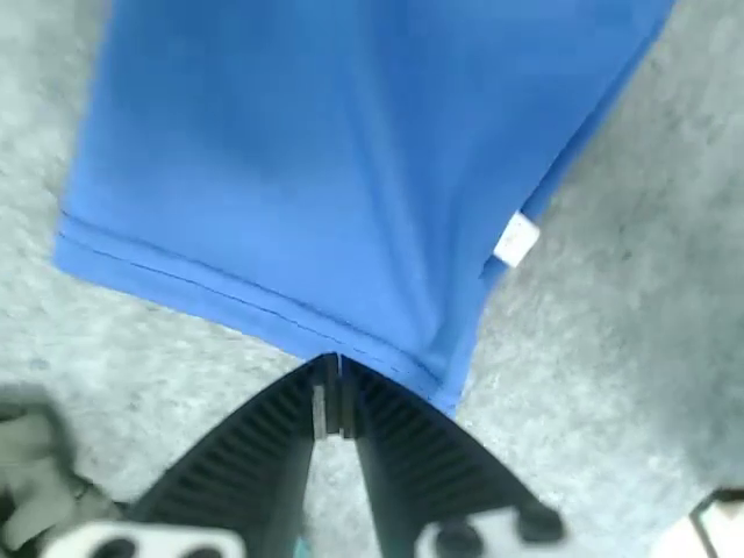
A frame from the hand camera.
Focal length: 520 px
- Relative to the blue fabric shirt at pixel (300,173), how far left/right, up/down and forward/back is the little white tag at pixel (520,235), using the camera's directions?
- right by 7.4 centimeters, down by 1.9 centimeters, forward by 1.2 centimeters
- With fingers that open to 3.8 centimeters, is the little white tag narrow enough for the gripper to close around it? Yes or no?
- yes
